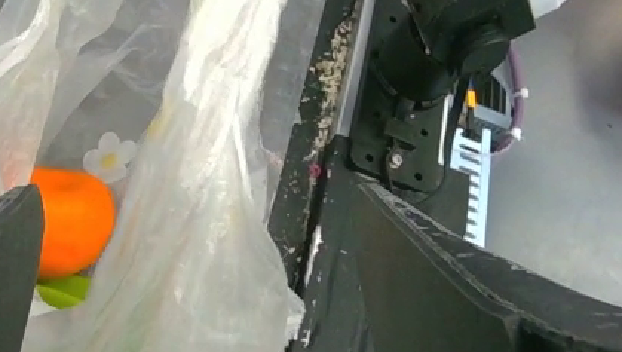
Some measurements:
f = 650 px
<question>How far is the surface at (324, 229) away from the surface at (77, 106)? Reply in plain English.</question>
<answer>As the crow flies, the surface at (324, 229) to the surface at (77, 106) is 19.2 cm.</answer>
<question>Any orange in view?</question>
<answer>yes</answer>
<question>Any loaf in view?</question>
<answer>no</answer>
<question>Pick the nearer of the surface at (555, 119) and the surface at (73, 165). Reply in plain English.</question>
<answer>From the camera's viewpoint, the closer of the surface at (555, 119) and the surface at (73, 165) is the surface at (73, 165).</answer>
